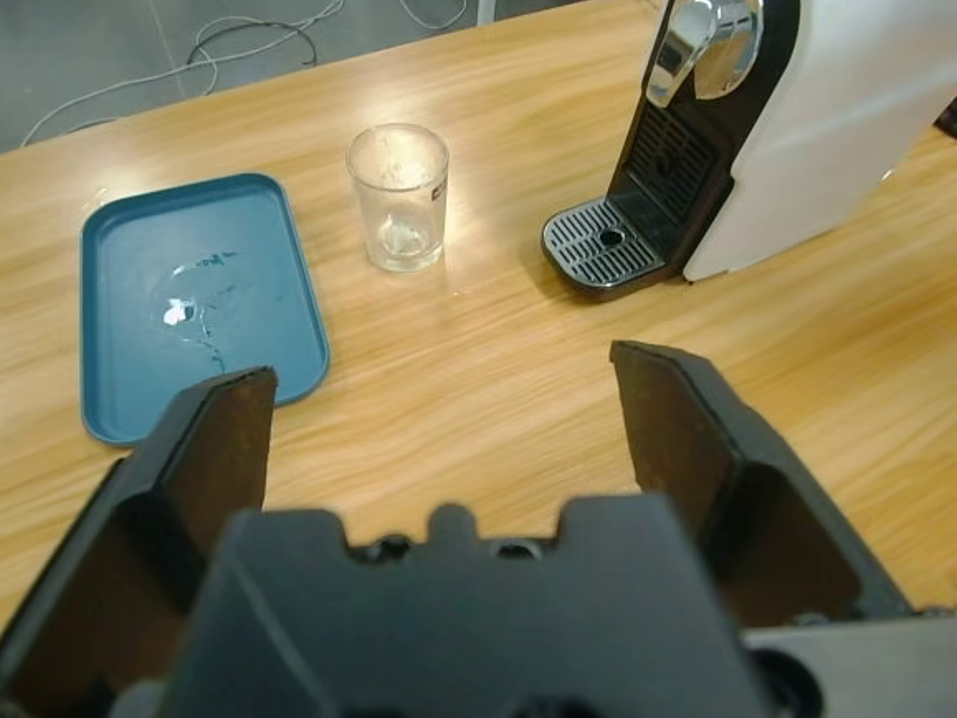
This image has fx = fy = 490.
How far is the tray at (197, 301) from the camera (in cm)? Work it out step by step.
Actual size ≈ 17.5 cm
Edge pixels: (80, 334), (308, 273)
Size in pixels = √((308 − 80)² + (334 − 273)²) = 236 px
Depth = focal length × actual size / size in pixels = 490 × 17.5 / 236 = 36.3 cm
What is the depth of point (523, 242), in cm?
42.0
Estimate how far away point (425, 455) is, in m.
0.334
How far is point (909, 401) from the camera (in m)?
0.352
